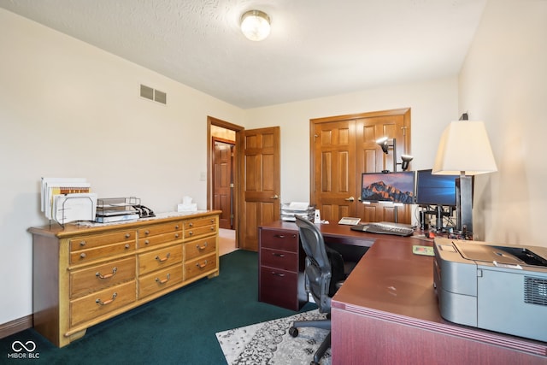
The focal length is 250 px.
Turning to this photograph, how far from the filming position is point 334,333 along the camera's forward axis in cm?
92

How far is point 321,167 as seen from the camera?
4.00 m

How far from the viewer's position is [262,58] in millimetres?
2746

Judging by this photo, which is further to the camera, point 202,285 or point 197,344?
point 202,285

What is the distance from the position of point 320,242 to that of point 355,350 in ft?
2.60

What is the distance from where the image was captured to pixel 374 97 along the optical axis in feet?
11.9

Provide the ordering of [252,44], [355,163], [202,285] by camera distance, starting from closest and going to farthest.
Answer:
[252,44] → [202,285] → [355,163]

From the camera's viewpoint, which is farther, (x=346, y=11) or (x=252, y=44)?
(x=252, y=44)

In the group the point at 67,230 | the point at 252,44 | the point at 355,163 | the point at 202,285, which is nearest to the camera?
the point at 67,230

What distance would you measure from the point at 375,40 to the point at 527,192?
1863 millimetres

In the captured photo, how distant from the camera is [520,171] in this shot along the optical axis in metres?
1.27

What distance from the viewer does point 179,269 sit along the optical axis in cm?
274

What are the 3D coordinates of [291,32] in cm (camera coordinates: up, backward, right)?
(135, -227, 16)

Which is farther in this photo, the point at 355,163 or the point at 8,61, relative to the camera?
the point at 355,163

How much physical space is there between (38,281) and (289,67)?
315cm

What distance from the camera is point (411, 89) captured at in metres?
3.40

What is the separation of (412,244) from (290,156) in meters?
2.76

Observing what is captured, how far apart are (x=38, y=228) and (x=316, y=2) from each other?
2.81 metres

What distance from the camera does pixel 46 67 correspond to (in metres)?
2.18

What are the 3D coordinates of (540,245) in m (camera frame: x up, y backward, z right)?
(-0.27, -1.07, 1.14)

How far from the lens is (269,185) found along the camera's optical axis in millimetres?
4375

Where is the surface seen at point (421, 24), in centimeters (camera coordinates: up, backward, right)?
(135, -215, 127)

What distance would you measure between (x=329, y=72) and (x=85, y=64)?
102 inches
